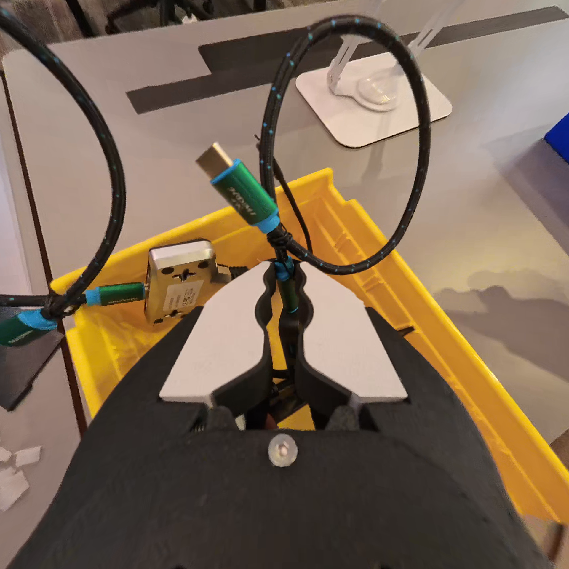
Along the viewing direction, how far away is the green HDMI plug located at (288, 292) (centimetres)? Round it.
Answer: 14 cm
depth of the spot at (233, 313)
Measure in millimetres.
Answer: 90 mm
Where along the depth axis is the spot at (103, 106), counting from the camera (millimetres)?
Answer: 332 mm
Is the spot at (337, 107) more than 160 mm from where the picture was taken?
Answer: Yes
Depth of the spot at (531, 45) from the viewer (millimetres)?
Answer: 486 mm
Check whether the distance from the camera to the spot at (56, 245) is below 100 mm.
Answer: No
